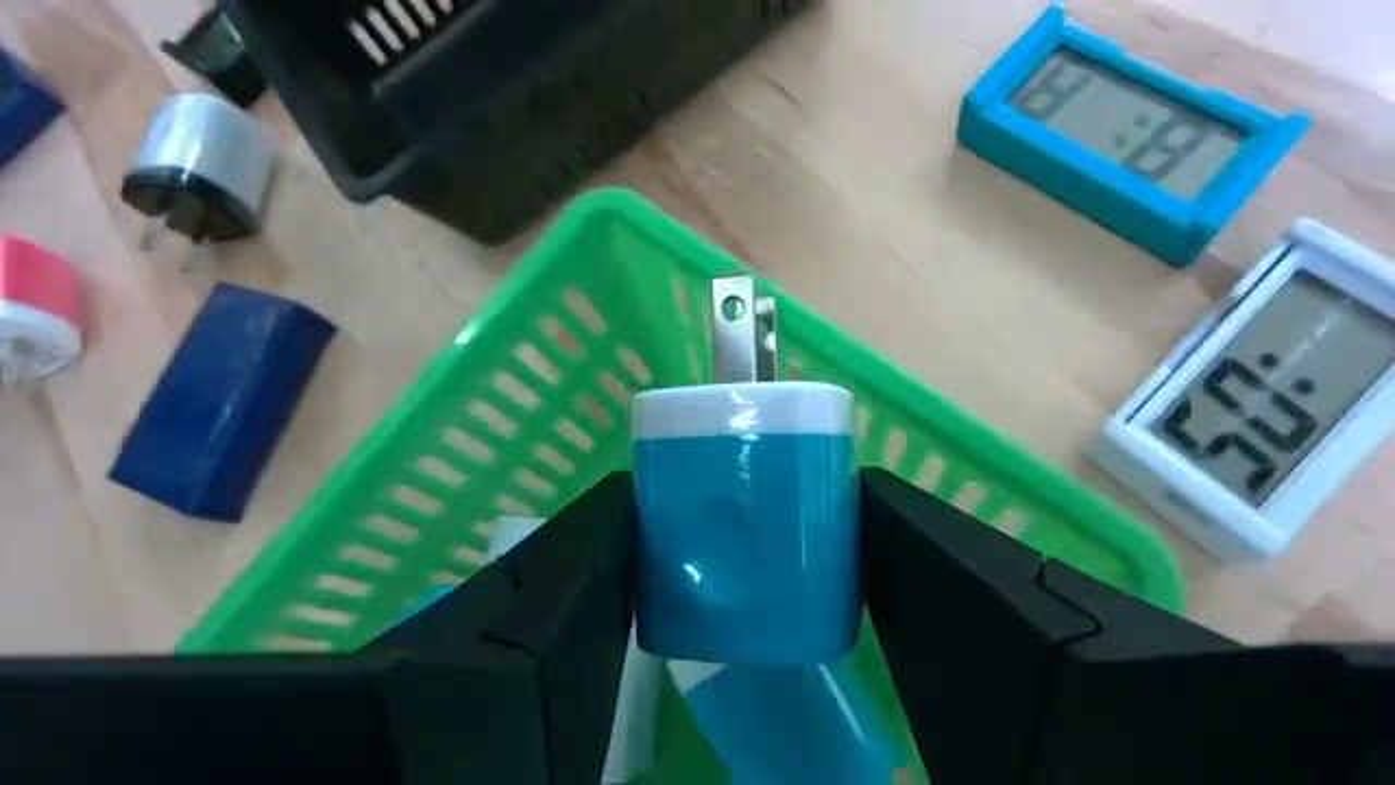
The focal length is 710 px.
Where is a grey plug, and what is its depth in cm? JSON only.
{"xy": [197, 164], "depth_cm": 20.9}
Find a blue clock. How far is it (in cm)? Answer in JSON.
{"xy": [1134, 131], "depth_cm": 15.9}
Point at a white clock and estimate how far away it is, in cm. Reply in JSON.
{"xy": [1265, 426], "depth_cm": 13.4}
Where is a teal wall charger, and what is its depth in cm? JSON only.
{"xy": [742, 535], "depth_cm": 8.9}
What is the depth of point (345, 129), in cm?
17.9
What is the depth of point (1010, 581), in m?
0.068
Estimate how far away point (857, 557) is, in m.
0.095
